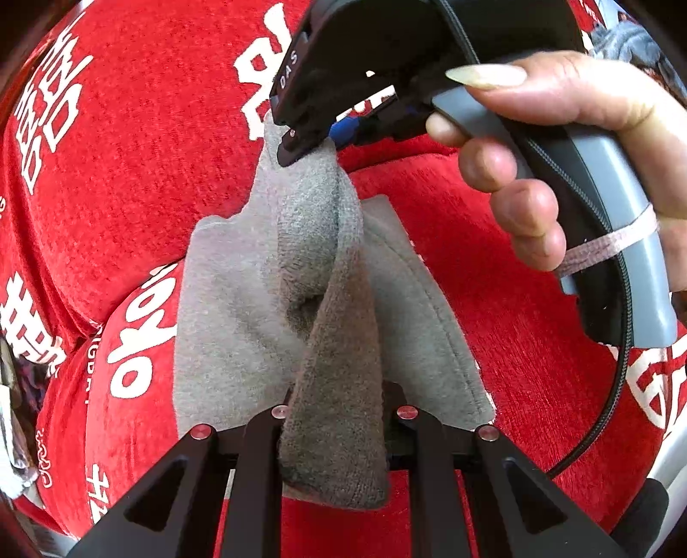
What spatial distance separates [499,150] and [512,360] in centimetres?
14.9

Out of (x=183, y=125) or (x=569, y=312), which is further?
(x=183, y=125)

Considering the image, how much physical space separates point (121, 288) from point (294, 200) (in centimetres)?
42.1

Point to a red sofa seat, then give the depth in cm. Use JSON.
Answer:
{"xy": [494, 275], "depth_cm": 19.8}

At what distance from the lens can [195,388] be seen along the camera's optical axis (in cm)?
14.7

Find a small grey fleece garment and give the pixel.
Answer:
[241,309]

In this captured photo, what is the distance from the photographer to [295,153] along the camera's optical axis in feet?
0.45

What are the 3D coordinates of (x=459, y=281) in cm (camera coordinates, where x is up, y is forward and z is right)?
(1.0, 20.3, 9.3)

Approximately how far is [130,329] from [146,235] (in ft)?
0.50

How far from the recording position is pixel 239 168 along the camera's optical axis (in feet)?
0.90

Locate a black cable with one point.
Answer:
[618, 386]

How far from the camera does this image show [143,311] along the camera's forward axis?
322 millimetres

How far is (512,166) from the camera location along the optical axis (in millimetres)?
61

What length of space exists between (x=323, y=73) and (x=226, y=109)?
0.751ft

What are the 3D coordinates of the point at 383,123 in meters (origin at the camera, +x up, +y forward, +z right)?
(0.100, 0.132, 0.022)

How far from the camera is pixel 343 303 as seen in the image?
0.10m

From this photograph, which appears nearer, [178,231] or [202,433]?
[202,433]

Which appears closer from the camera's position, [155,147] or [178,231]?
[155,147]

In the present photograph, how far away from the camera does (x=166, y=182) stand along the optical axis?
24.9 cm

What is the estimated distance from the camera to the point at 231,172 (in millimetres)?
273
